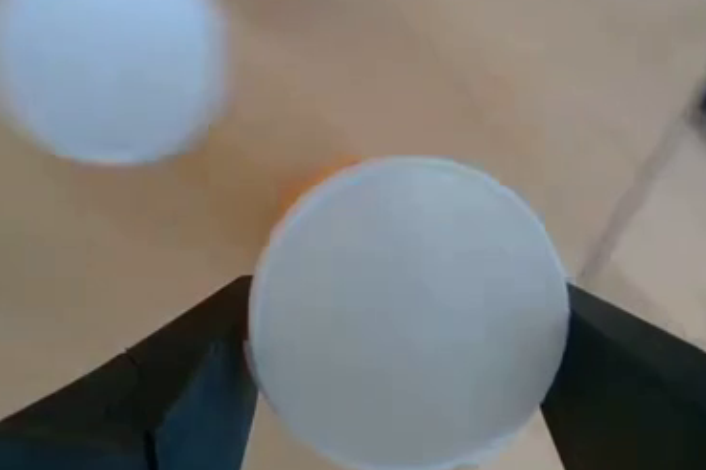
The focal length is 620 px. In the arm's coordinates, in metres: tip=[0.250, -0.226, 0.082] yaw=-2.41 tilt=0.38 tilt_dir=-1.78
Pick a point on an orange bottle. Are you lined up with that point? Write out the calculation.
Orange bottle: at (408, 316)
Where the gripper would land: (396, 300)
Offset right in the image ≈ -0.008 m
Offset up in the image ≈ 0.006 m (as if seen from straight overhead; perspective puts the point's pixel below the landing spot)
Image right, in the arm's axes = (cos(yaw), sin(yaw)) = (cos(-2.41), sin(-2.41)) = (-0.744, -0.668)
Image up, in the arm's axes = (-sin(yaw), cos(yaw)) = (0.668, -0.744)
Move = offset right * image right + offset up * image up = -0.008 * (-0.744, -0.668) + 0.006 * (0.668, -0.744) = (0.010, 0.001) m
Goal = tip + move = (0.250, -0.226) + (0.010, 0.001) = (0.260, -0.225) m
Length of the move = sqrt(0.010^2 + 0.001^2) = 0.010 m
Lined up (within 0.02 m)? 0.010 < 0.02, so yes
